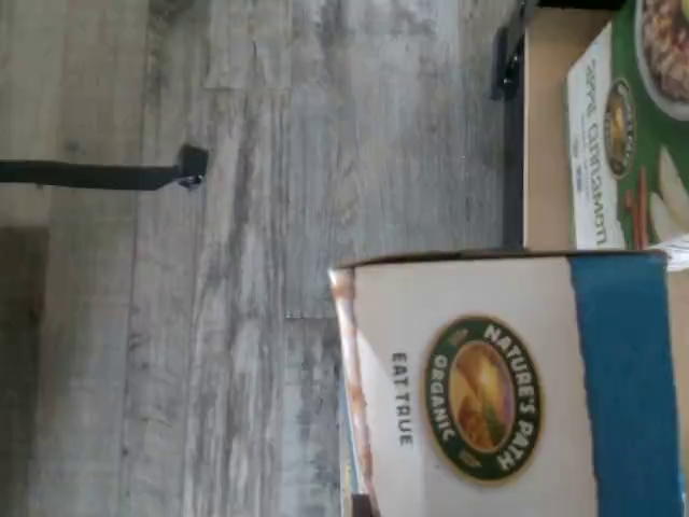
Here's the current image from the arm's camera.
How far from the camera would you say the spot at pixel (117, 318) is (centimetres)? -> 49 cm
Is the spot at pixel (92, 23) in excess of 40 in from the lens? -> No
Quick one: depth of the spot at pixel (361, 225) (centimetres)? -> 49 cm
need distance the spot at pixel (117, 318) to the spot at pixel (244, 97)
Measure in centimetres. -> 20 cm
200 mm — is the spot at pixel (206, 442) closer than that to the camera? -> No
